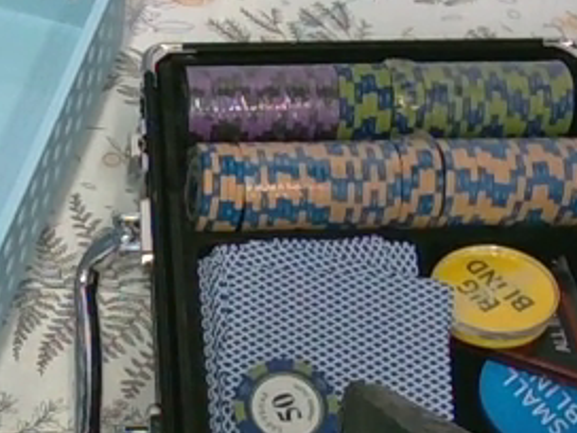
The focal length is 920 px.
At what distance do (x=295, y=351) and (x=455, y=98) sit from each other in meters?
0.140

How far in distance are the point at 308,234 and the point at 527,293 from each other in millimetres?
92

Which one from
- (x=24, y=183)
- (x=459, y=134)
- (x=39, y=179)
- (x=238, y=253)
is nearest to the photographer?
(x=24, y=183)

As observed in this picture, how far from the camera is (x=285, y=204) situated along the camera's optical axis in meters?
0.398

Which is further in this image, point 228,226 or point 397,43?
point 397,43

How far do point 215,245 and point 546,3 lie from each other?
25.4cm

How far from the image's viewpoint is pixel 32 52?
0.468m

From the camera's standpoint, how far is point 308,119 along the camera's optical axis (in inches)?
16.67

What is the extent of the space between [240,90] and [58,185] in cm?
9.3

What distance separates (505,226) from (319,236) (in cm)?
8.5

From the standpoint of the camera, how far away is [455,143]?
422mm

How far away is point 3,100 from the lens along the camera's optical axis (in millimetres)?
449

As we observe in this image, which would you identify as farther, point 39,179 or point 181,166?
point 181,166

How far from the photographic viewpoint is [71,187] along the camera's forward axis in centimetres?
42.9

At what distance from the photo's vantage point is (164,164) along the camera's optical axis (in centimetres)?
40.2

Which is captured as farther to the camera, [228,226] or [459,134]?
[459,134]

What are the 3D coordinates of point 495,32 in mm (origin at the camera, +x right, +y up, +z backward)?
(104, 95, -527)

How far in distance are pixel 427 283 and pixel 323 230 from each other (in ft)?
0.159

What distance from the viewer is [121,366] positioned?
0.386 m

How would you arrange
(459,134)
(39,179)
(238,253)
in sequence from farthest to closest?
(459,134), (238,253), (39,179)

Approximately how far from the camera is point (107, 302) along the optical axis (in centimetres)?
40.0

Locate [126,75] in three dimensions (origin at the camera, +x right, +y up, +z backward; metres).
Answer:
(-0.084, 0.073, -0.473)

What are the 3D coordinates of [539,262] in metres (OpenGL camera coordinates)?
(0.105, -0.021, -0.428)
